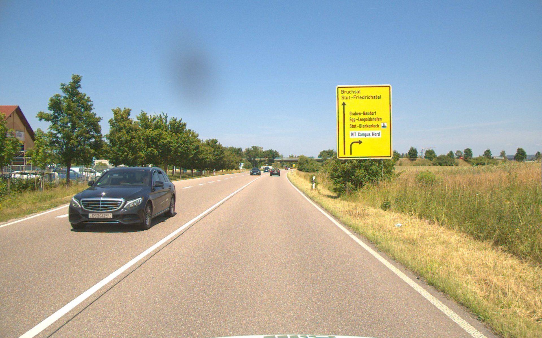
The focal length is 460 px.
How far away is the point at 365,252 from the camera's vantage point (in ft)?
27.4

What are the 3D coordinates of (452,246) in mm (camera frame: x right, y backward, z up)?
(3402, -8741, -1462)

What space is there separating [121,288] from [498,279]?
4.84m

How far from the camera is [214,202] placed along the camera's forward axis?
63.8ft

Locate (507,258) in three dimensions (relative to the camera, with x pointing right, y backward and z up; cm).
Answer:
(378, -743, -143)

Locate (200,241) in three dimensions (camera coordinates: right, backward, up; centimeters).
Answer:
(-154, -932, -147)

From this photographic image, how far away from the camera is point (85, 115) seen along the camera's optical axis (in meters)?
34.3

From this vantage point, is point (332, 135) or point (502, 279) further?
point (332, 135)

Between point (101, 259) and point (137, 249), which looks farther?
point (137, 249)

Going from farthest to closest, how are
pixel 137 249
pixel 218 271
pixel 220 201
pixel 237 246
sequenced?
1. pixel 220 201
2. pixel 237 246
3. pixel 137 249
4. pixel 218 271

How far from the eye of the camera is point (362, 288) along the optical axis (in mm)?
5842

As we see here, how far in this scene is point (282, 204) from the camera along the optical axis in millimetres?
18864

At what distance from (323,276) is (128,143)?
142 feet

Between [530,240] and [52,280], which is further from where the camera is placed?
[530,240]

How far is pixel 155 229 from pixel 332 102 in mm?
13928

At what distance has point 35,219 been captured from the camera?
12.7 metres

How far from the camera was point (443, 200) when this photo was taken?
12968mm

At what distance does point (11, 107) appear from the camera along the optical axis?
72.5 metres

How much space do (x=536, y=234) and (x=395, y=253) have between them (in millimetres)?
2302

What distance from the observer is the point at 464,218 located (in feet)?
34.5

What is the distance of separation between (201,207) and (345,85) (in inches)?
398

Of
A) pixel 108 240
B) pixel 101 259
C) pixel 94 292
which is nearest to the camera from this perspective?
pixel 94 292

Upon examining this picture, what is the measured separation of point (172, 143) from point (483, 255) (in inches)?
2001
